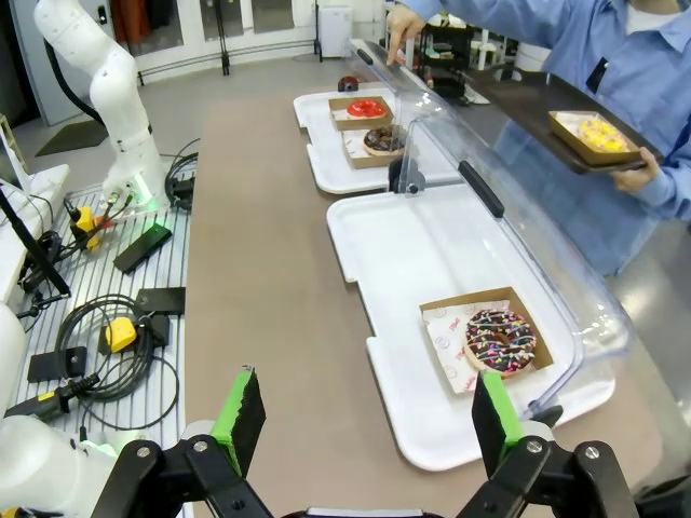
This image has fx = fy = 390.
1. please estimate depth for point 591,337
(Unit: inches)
11.7 in, roughly.
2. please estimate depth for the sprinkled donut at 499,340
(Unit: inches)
17.8 in, roughly.
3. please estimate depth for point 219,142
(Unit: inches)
34.5 in, roughly.
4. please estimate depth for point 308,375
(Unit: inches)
18.6 in, roughly.
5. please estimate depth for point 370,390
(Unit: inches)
18.0 in, roughly.
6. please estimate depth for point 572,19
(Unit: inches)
21.6 in, roughly.
